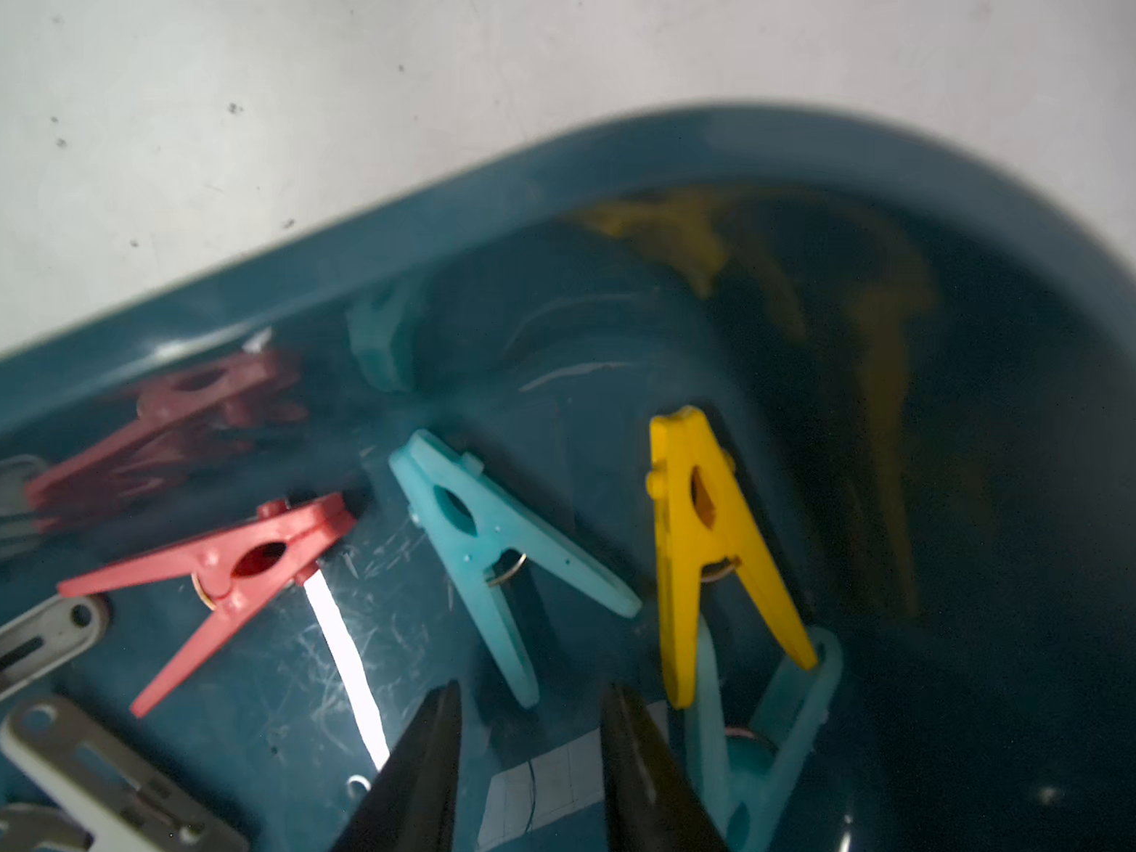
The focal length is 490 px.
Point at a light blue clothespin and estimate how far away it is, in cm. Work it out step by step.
Pixel: (740, 772)
Endpoints: (685, 732), (808, 753)
Size in the image = √((808 - 685)² + (753 - 732)²) = 125 px
Actual size ≈ 2.7 cm
Distance = focal length · actual size / size in the image = 490 · 2.7 / 125 = 10.6 cm
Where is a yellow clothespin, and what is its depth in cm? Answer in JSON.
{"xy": [706, 530], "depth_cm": 9.8}
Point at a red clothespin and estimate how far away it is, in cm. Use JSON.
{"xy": [242, 564], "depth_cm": 9.8}
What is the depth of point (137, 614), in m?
0.103
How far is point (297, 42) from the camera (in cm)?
9.7
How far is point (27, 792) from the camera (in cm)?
10.5
